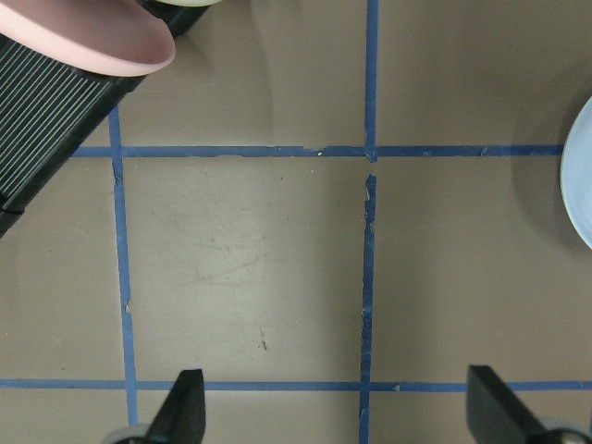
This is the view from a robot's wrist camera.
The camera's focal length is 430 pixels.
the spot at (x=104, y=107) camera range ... 0.387 m
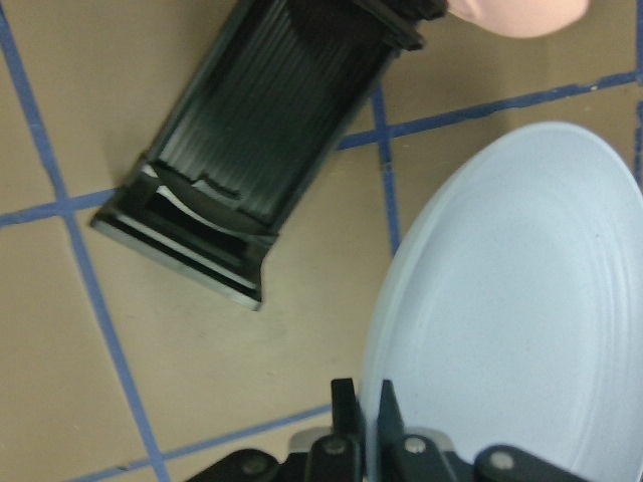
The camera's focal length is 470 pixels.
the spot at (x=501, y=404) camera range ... 0.188 m
